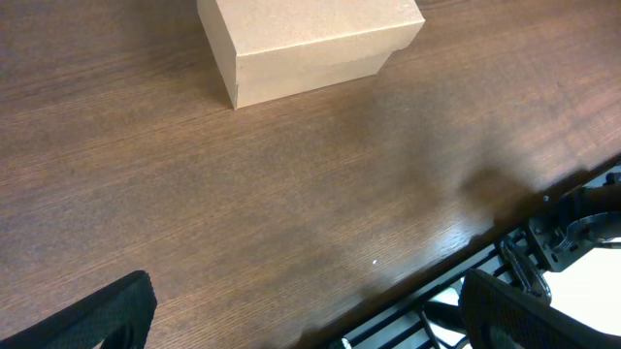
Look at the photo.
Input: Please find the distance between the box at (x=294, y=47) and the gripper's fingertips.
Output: approx. 23.0 cm
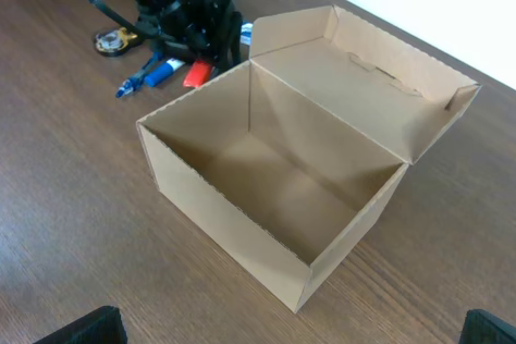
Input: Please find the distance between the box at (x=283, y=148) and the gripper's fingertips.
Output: approx. 32.7 cm
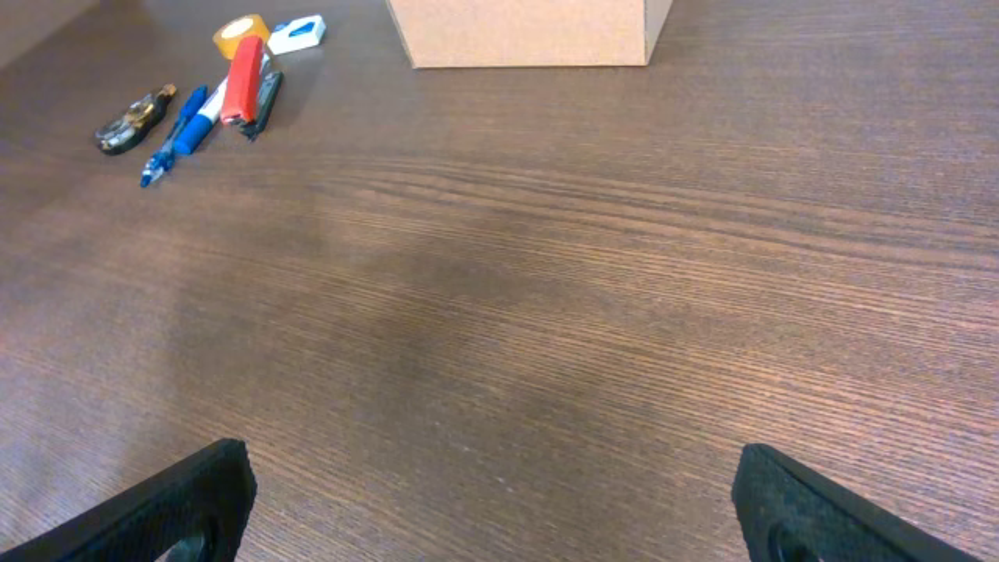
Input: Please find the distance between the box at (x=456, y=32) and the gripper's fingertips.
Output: approx. 36.1 cm
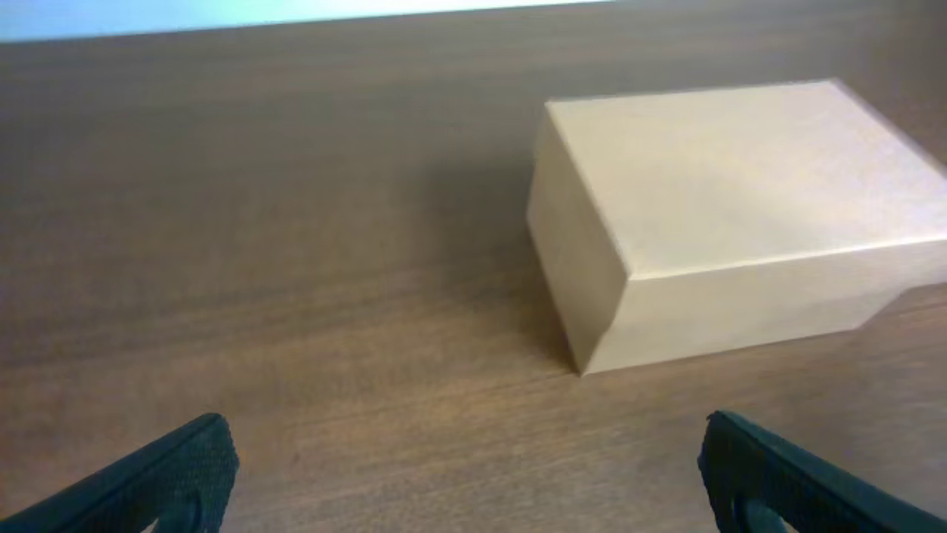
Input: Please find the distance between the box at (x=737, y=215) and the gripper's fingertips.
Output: approx. 19.5 cm
